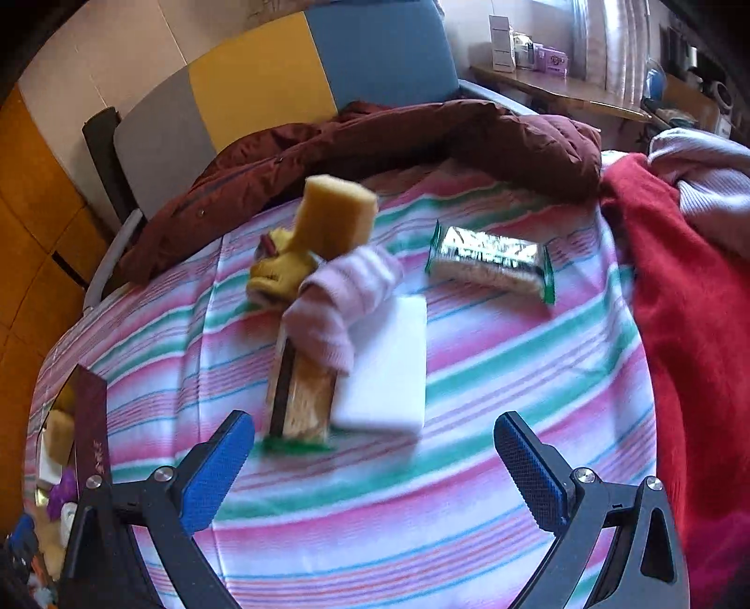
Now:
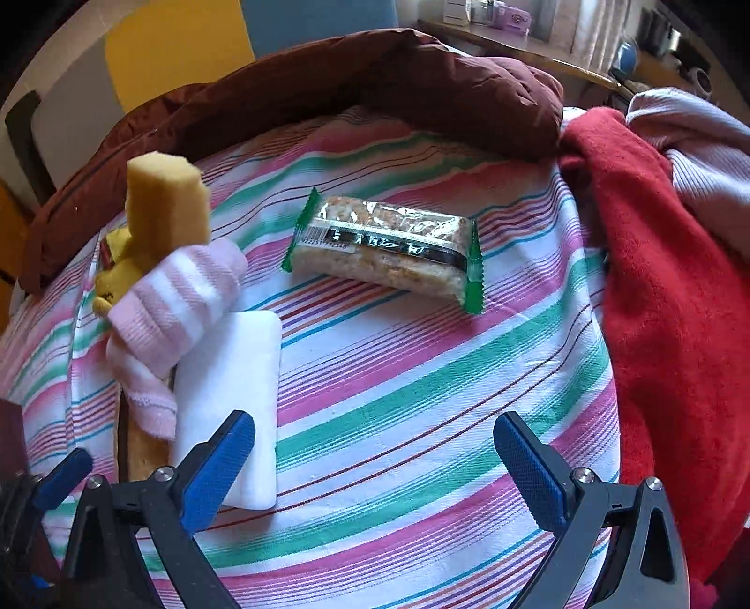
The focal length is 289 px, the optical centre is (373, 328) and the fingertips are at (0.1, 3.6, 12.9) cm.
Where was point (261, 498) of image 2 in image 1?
[415, 424]
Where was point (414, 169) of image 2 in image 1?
[501, 211]
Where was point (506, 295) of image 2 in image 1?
[569, 295]
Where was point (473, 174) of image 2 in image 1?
[541, 214]
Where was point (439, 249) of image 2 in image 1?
[527, 264]
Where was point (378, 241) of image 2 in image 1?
[489, 257]
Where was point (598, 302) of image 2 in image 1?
[630, 301]
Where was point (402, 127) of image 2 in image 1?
[486, 178]
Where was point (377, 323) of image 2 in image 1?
[489, 310]
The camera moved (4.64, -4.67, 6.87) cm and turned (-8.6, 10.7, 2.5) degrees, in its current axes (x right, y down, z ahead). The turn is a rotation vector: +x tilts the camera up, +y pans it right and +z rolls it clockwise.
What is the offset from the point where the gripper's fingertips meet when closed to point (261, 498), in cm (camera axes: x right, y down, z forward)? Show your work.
Same point in image 1: (415, 424)
Lens distortion: too large to triangulate
Depth by eye ≈ 10.8 cm
Right of the camera ≈ -5.1 cm
Down from the camera ≈ 7.8 cm
Offset = (right, down, depth) − fingertips = (-5.1, 7.8, 10.8) − (0.1, 3.6, 12.9) = (-5.2, 4.2, -2.1) cm
Would the fingertips close on that exact spot? no
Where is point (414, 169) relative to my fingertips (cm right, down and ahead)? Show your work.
Same point in image 1: (501, 211)
Lens distortion: too large to triangulate
Depth by eye ≈ 19.1 cm
Right of the camera ≈ 3.1 cm
Down from the camera ≈ -11.9 cm
Offset = (right, down, depth) − fingertips = (3.1, -11.9, 19.1) − (0.1, 3.6, 12.9) = (3.0, -15.5, 6.2) cm
Would the fingertips close on that exact spot? no
